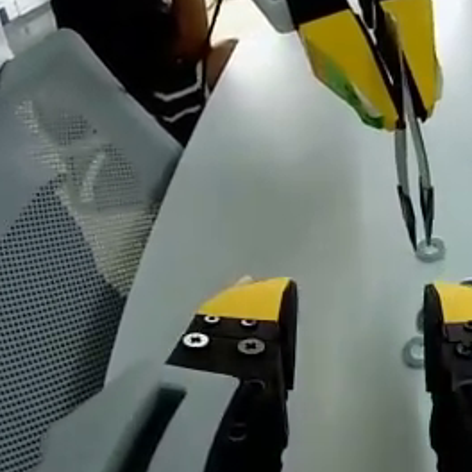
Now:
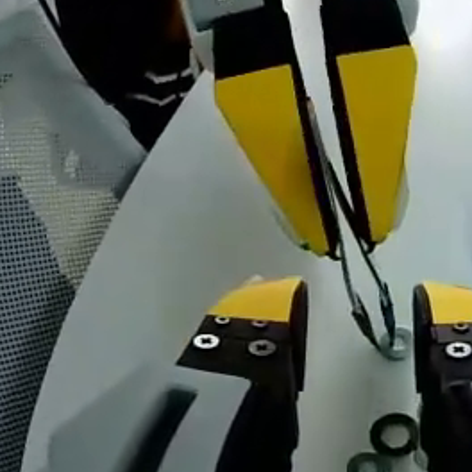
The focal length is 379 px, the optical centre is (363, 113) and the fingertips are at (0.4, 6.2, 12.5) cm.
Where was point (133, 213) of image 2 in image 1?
[180, 198]
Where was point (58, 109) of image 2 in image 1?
[102, 114]
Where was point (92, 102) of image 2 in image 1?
[131, 107]
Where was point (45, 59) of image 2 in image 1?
[87, 70]
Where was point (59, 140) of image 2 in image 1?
[105, 142]
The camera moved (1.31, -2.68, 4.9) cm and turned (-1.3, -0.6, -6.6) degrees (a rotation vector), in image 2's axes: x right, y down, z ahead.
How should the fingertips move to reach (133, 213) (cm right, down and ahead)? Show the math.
Same point in image 1: (180, 198)
Lens distortion: too large to triangulate
Depth by eye ≈ 21.1 cm
Right of the camera ≈ -15.2 cm
Down from the camera ≈ 6.6 cm
From the fingertips = (right, down, depth) - fingertips = (-15.2, 6.6, 21.1) - (0.4, 6.2, 12.5) = (-15.6, 0.4, 8.6) cm
Would the fingertips close on that exact spot? no
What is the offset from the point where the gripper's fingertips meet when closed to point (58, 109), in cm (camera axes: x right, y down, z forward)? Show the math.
Same point in image 1: (102, 114)
Lens distortion: too large to triangulate
Depth by eye ≈ 20.9 cm
Right of the camera ≈ -22.2 cm
Down from the camera ≈ -0.3 cm
From the fingertips = (right, down, depth) - fingertips = (-22.2, -0.3, 20.9) - (0.4, 6.2, 12.5) = (-22.6, -6.5, 8.4) cm
Would the fingertips close on that exact spot? no
